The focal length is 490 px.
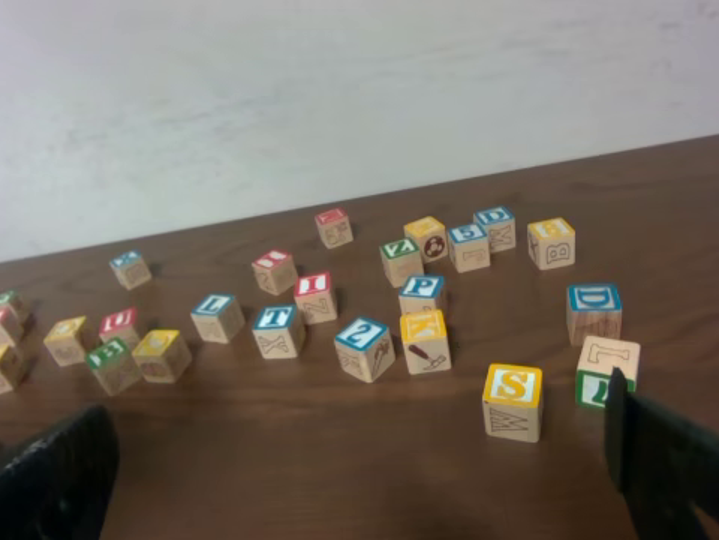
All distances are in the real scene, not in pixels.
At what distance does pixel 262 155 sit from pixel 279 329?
30.8cm

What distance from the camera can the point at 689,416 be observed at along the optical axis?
0.27m

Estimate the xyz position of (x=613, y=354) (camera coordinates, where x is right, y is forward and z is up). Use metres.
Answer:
(0.144, 0.275, -0.048)

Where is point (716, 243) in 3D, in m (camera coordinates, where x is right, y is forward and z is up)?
(0.289, 0.391, 0.021)

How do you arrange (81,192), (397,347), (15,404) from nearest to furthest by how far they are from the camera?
(397,347) → (15,404) → (81,192)

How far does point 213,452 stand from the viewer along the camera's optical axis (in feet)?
1.04

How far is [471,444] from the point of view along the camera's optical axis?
28.3 centimetres

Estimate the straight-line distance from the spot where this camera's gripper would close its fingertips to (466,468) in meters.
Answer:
0.20

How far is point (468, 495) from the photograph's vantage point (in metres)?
0.26

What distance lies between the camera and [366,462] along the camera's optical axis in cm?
28.8

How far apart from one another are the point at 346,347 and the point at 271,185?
13.65 inches

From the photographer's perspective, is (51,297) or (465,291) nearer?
(465,291)

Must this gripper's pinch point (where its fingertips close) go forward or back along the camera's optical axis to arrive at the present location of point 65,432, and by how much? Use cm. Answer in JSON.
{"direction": "back", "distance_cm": 1.7}

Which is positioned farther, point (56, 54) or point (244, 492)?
point (56, 54)

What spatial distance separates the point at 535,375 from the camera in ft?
0.90

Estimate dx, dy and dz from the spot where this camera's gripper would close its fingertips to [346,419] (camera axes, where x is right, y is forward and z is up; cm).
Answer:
(-0.7, 22.4, -6.3)

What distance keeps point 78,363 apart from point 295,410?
0.23 meters

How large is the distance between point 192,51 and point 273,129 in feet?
0.40

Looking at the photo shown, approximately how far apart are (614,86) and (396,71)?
24.5cm

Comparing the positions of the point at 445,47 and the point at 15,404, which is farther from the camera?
the point at 445,47

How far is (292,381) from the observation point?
14.13 inches

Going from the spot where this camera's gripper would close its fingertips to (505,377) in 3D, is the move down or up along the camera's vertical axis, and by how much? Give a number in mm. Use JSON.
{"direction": "down", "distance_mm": 27}

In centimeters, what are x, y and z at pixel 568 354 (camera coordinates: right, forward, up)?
(14.0, 32.5, -5.7)

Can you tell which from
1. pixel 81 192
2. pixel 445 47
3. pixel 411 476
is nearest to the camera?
pixel 411 476

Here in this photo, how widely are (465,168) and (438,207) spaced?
8.4cm

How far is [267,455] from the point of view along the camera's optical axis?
30.7 centimetres

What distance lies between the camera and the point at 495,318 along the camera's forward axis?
1.221 ft
